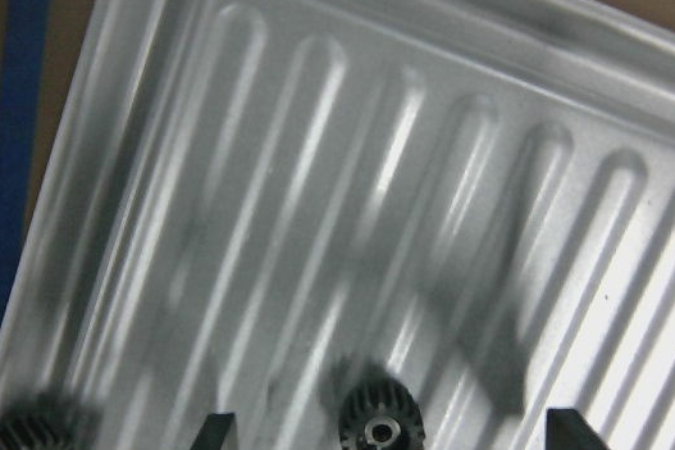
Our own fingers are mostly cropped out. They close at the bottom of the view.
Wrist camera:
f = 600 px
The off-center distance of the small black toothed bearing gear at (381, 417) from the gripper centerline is 0.003 m to the left.
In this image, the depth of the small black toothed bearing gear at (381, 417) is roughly 0.148 m.
